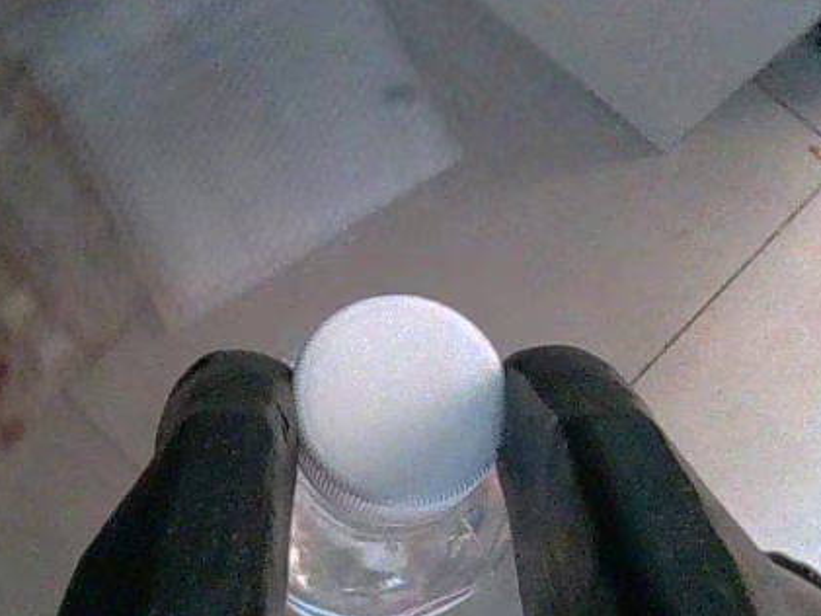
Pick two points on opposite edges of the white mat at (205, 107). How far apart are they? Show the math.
Physical span ≈ 28.2 cm
Opposite edges: (94, 168), (382, 13)
Span in the image = sqrt((382 - 94)^2 + (168 - 13)^2) = 327 px
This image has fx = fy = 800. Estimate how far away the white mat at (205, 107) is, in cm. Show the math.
Distance from the camera = focal length * physical span / span in the image = 800 * 28.2 / 327 = 69.0 cm
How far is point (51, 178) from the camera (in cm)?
70.9
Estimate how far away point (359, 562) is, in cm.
11.5
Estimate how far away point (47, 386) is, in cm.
71.1
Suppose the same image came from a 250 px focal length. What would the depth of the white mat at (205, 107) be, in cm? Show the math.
Distance from the camera = focal length * physical span / span in the image = 250 * 28.2 / 327 = 21.6 cm
